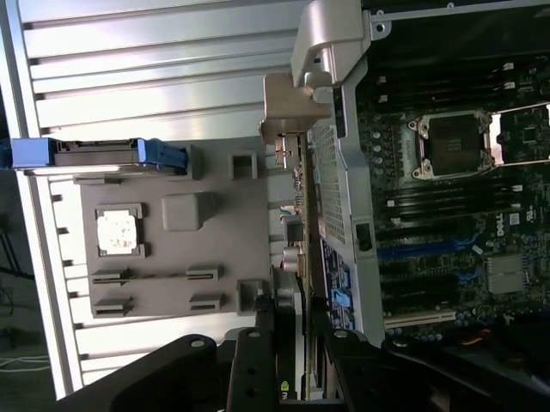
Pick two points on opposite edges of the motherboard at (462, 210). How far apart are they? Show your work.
Actual size ≈ 30.7 cm
Edge pixels: (452, 64), (470, 326)
Size in pixels = √((470 − 452)² + (326 − 64)²) = 263 px
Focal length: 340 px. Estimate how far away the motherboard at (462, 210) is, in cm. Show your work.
Depth = focal length × actual size ÷ size in pixels = 340 × 30.7 ÷ 263 = 39.7 cm
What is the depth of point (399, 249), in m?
0.394
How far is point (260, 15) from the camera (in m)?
0.387
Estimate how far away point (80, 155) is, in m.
0.246
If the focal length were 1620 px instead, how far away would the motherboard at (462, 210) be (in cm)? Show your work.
Depth = focal length × actual size ÷ size in pixels = 1620 × 30.7 ÷ 263 = 189.1 cm
